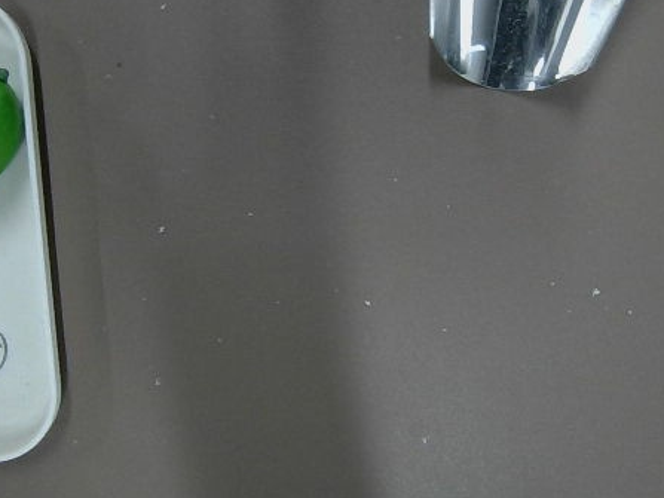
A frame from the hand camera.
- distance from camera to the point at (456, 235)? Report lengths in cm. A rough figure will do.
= 32
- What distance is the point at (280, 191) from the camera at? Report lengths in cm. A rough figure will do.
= 32
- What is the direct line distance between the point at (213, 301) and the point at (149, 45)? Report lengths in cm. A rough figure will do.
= 12
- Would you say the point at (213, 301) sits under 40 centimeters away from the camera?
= yes
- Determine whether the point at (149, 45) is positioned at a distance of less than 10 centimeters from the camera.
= no
